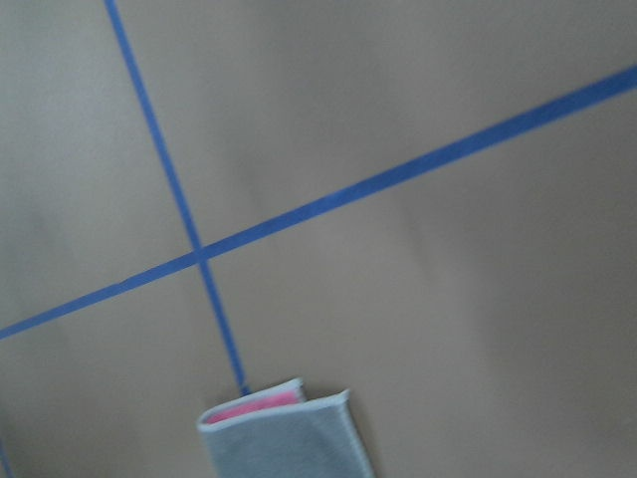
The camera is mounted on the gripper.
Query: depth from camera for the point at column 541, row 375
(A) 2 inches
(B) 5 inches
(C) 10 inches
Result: (C) 10 inches
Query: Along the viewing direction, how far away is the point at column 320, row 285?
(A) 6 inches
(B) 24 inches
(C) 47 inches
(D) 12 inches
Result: (D) 12 inches
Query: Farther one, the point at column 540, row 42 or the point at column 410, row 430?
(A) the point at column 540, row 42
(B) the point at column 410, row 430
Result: (B) the point at column 410, row 430
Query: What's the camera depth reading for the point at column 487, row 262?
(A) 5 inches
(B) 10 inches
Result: (B) 10 inches
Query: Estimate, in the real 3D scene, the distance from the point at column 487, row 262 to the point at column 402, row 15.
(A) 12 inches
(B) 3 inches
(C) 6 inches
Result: (C) 6 inches
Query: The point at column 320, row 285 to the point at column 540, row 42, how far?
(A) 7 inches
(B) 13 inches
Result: (A) 7 inches
